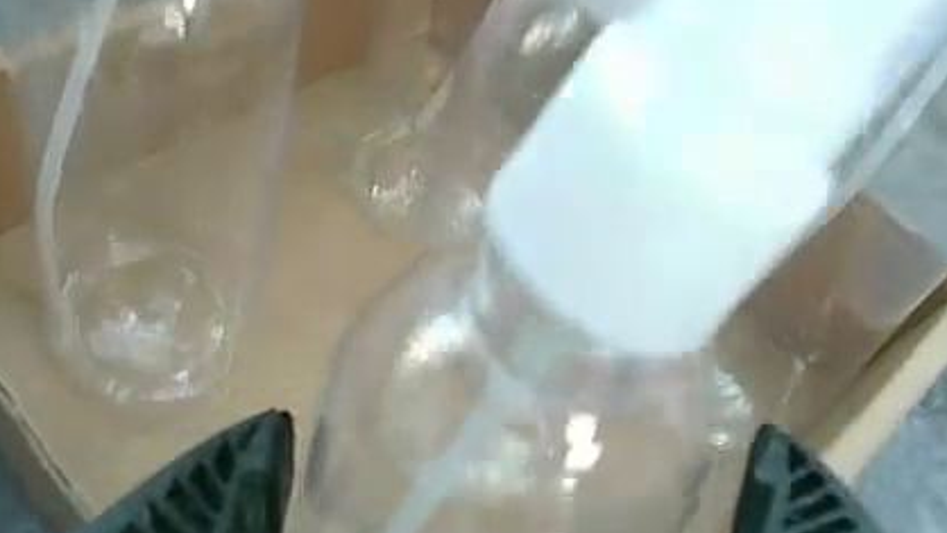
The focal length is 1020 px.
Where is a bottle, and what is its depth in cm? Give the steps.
Position in the image: (152, 105)
Edges: (10, 57), (295, 57)
Span in the image = 295 − 10 = 285 px
Physical span ≈ 4.0 cm
Depth = focal length × physical span / span in the image = 1020 × 4.0 / 285 = 14.3 cm
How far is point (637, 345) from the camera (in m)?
0.084
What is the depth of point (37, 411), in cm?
19.2
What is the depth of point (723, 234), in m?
0.076
